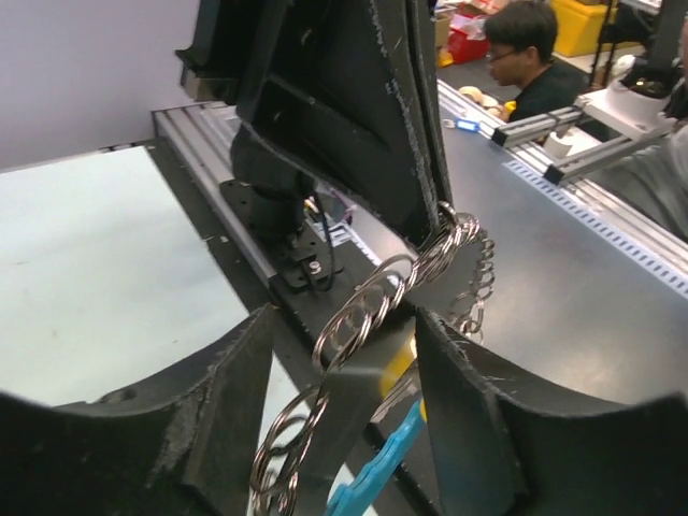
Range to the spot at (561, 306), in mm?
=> 504 mm.
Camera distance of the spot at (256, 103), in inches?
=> About 6.0 in from the camera.
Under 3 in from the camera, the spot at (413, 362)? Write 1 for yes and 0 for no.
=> 0
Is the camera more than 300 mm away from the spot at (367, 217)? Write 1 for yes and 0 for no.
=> 1
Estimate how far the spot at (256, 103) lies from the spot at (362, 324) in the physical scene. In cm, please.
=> Around 8.9 cm.
